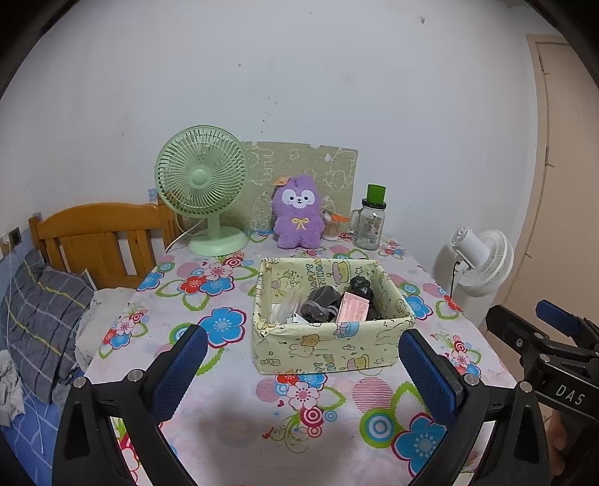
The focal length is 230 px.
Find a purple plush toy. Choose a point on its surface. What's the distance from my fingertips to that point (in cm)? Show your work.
Where the fingertips would meet: at (301, 321), depth ≈ 13.1 cm
Purple plush toy: at (298, 213), depth ≈ 61.1 cm
Forward = object depth - fingertip depth = 61.1 - 13.1 = 48.0 cm
Right of the fingertips ≈ -0.7 cm
Down from the fingertips ≈ -16.3 cm
Distance = √(forward² + right² + down²) = √(48.0² + (-0.7)² + (-16.3)²) = 50.7 cm
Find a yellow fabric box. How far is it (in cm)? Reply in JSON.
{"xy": [330, 350], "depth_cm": 25.8}
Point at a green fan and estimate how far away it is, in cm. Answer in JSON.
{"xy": [204, 187], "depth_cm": 44.3}
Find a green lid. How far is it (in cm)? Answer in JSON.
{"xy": [376, 194], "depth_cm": 59.4}
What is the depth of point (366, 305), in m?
0.31
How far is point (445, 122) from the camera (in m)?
0.61
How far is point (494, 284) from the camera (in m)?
0.61
